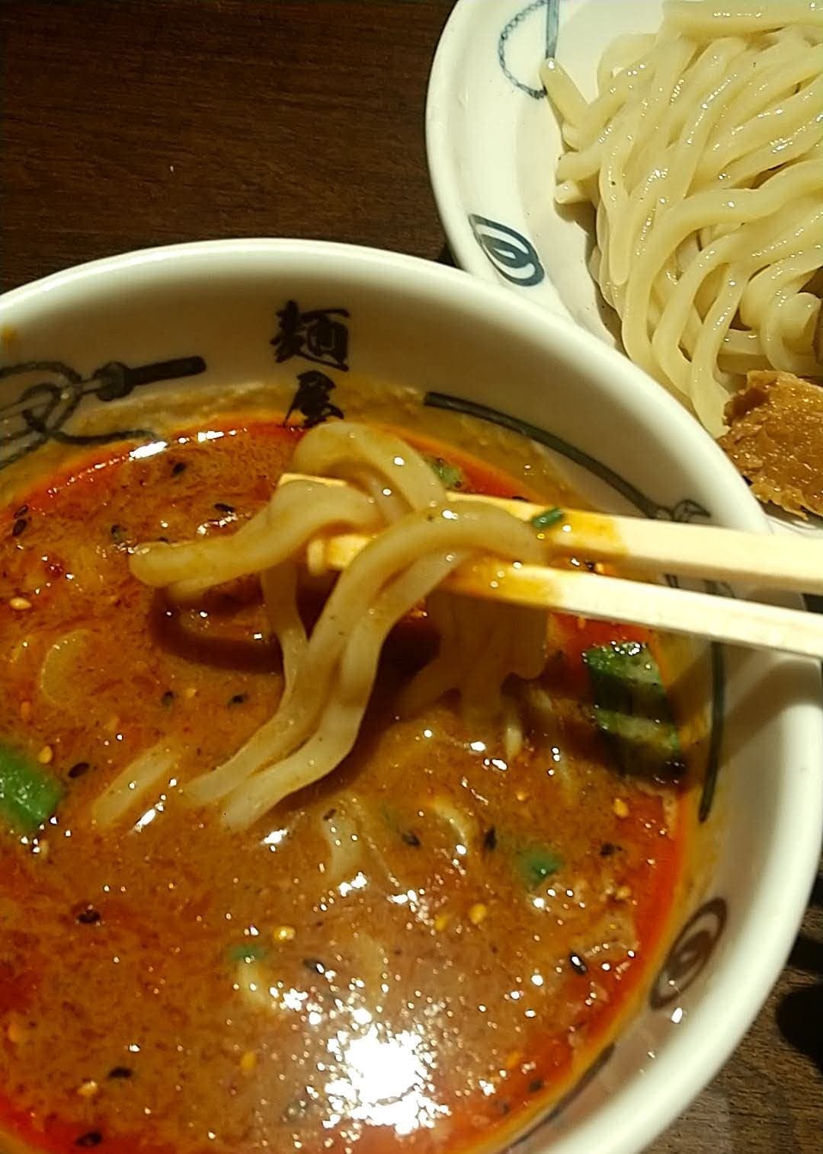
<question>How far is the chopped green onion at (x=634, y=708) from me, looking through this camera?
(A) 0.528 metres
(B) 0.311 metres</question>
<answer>(B)</answer>
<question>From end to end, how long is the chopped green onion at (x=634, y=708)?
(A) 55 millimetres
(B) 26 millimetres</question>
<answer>(B)</answer>
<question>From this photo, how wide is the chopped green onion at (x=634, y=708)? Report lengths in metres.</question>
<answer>0.014 metres.</answer>
